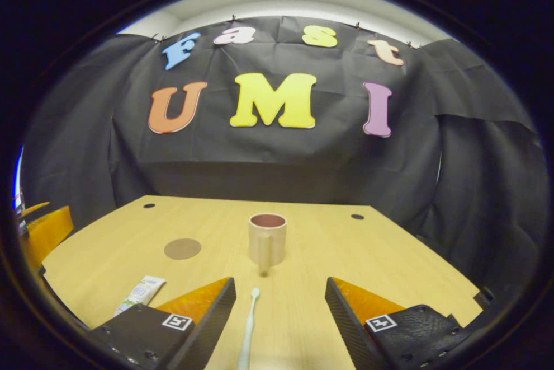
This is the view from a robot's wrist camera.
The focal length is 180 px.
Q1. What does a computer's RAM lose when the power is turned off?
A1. The data stored in it

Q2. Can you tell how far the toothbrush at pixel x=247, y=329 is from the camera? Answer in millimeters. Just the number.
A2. 183

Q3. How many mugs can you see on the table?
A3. There is one mug on the table.

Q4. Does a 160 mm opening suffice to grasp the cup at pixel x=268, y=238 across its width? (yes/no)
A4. yes

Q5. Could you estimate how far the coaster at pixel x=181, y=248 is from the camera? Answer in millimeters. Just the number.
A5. 363

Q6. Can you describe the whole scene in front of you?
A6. I'm looking at a light wooden table with a drinking vessel, a toothbrush, a tube and a flat brown disc on it. Behind it hangs a dark cloth backdrop decorated with large colorful letters. My two gripper fingers reach in from the bottom of the view.

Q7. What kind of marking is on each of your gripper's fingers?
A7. Each finger has a small square black-and-white marker on it.

